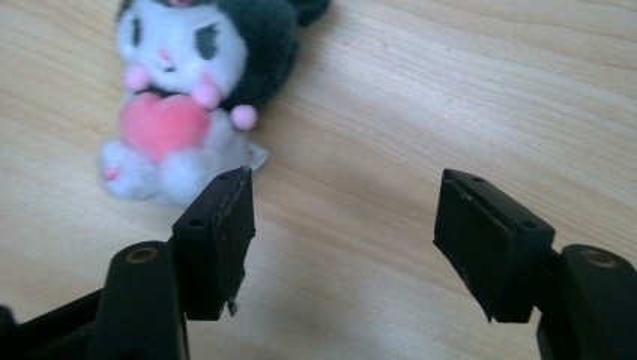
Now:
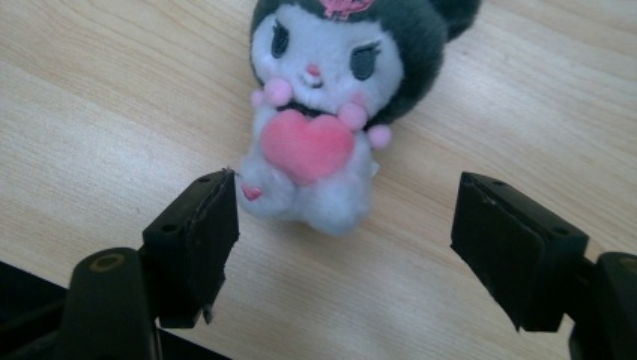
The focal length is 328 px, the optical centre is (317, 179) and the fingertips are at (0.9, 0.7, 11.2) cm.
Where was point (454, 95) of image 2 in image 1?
[339, 83]
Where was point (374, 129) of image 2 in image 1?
[236, 109]
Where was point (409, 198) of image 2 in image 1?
[304, 185]
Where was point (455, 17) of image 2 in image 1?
[306, 2]
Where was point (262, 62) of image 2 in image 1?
[124, 53]
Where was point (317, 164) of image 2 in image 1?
[165, 139]
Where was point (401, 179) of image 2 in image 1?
[295, 166]
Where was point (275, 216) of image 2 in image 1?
[135, 194]
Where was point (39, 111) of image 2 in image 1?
out of view
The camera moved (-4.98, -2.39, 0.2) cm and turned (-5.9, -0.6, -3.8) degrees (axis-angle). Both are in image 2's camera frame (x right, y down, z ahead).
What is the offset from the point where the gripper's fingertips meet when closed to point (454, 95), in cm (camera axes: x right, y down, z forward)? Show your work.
Same point in image 1: (339, 83)
Lens distortion: small
Corrected for the turn = (339, 83) rotated by (5.9, 0.6, 3.8) degrees = (351, 47)
Disparity in x = 351 − 454 = -103 px
Pixels from centre = 351 − 317 = 34 px
Depth = (focal length × move right − pixels from centre × move ahead) ÷ disparity = (328 × (-4.98) − 34 × 0.2) ÷ (-103) = (-1633.44 − 6.8) ÷ (-103) = -1640.24 ÷ (-103) = 15.9 cm
Right of the camera = (x − centre x) × depth ÷ focal length = (454 − 317) × 15.9 ÷ 328 = 6.6 cm
Down from the camera = (y − centre y) × depth ÷ focal length = (95 − 179) × 15.9 ÷ 328 = -4.1 cm
Offset = (right, down, depth) − fingertips = (6.6, -4.1, 15.9) − (0.9, 0.7, 11.2) = (5.7, -4.8, 4.7) cm
Would the fingertips close on that exact spot? no
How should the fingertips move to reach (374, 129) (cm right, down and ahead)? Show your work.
Same point in image 1: (236, 109)
Lens distortion: small
Corrected for the turn = (236, 109) rotated by (5.9, 0.6, 3.8) degrees = (243, 68)
Disparity in x = 243 − 374 = -131 px
Pixels from centre = 243 − 317 = -74 px
Depth = (focal length × move right − pixels from centre × move ahead) ÷ disparity = (328 × (-4.98) − (-74) × 0.2) ÷ (-131) = (-1633.44 − (-14.8)) ÷ (-131) = -1618.64 ÷ (-131) = 12.4 cm
Right of the camera = (x − centre x) × depth ÷ focal length = (374 − 317) × 12.4 ÷ 328 = 2.2 cm
Down from the camera = (y − centre y) × depth ÷ focal length = (129 − 179) × 12.4 ÷ 328 = -1.9 cm
Offset = (right, down, depth) − fingertips = (2.2, -1.9, 12.4) − (0.9, 0.7, 11.2) = (1.3, -2.6, 1.2) cm
Would the fingertips close on that exact spot? no
